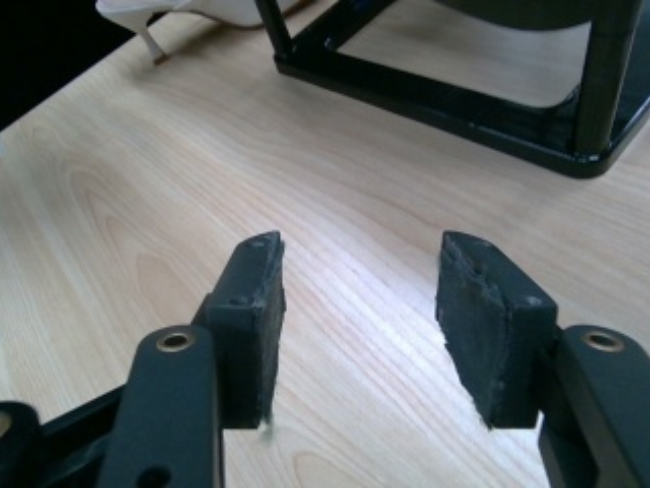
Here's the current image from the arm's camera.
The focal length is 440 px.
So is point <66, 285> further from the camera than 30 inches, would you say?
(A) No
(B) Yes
(A)
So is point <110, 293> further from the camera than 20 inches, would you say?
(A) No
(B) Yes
(A)
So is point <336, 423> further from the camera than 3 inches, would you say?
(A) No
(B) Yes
(B)
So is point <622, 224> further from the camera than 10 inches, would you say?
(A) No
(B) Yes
(A)
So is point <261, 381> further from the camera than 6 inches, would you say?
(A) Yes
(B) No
(B)
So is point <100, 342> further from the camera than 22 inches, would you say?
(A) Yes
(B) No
(B)
